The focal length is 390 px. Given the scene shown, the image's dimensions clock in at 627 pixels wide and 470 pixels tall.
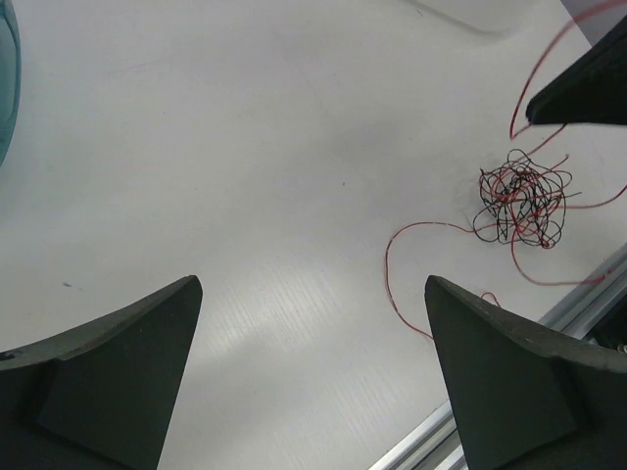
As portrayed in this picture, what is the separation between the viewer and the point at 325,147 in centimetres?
41.6

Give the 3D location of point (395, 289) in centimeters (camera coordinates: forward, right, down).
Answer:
(39.6, 9.5, 4.6)

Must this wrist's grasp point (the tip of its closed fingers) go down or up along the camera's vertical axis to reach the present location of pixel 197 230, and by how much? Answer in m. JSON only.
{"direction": "up", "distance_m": 0.031}

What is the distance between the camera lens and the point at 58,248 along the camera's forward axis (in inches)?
12.78

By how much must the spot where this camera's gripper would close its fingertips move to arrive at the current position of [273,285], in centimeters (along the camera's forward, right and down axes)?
(21.4, -2.8, 2.1)

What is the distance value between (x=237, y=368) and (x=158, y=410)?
235 mm

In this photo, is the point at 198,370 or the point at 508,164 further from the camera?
the point at 508,164

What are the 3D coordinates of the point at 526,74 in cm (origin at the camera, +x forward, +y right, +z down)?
(53.6, 32.6, -25.0)

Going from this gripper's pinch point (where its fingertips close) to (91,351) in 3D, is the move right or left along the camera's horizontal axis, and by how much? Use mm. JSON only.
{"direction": "left", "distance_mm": 43}

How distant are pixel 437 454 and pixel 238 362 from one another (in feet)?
0.711

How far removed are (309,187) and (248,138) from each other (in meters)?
0.081

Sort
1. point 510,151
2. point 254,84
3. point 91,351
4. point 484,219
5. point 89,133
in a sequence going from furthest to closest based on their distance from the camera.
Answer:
point 510,151 > point 484,219 > point 254,84 > point 89,133 > point 91,351

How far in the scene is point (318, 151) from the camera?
413mm

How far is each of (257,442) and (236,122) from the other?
1.011ft

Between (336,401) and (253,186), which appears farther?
(253,186)

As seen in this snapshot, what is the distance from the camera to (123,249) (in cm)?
33.8

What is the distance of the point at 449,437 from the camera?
37.4 centimetres

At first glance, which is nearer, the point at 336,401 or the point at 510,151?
the point at 336,401

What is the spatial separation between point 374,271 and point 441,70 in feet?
0.977

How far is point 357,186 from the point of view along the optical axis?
41.4 cm

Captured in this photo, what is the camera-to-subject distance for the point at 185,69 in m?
0.397

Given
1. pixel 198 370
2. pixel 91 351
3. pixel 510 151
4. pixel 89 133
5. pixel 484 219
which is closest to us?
pixel 91 351

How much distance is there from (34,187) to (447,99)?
0.468 metres

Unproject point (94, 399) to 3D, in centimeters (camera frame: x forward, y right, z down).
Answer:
(8.0, -4.4, 3.2)

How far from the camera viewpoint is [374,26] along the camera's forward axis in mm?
482

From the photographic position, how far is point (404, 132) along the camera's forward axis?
17.69 inches

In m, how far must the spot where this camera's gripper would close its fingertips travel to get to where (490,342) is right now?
0.075
